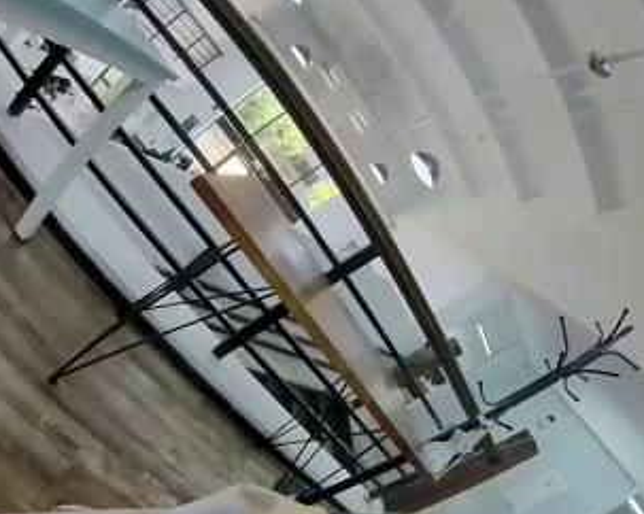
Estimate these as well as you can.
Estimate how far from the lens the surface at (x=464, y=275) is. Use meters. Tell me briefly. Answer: From the viewpoint of this photo, the surface at (x=464, y=275) is 4.059 meters away.
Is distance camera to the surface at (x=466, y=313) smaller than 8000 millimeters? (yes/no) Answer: Yes
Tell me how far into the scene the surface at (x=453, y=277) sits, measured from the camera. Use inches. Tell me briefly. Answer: Looking through the camera, the surface at (x=453, y=277) is about 164.6 inches away.
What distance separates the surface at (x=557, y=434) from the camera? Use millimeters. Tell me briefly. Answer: The range from the camera to the surface at (x=557, y=434) is 2951 millimeters.
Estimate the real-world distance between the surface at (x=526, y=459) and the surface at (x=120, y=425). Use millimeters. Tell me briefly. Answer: The real-world distance between the surface at (x=526, y=459) and the surface at (x=120, y=425) is approximately 2300 millimeters.
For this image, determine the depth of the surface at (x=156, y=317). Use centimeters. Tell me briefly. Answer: Along the camera's viewing axis, the surface at (x=156, y=317) is 121.2 centimeters out.
